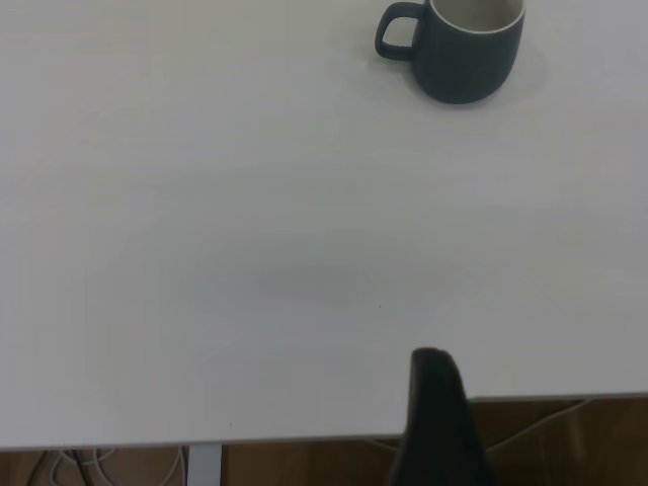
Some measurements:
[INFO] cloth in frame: false
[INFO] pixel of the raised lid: not visible
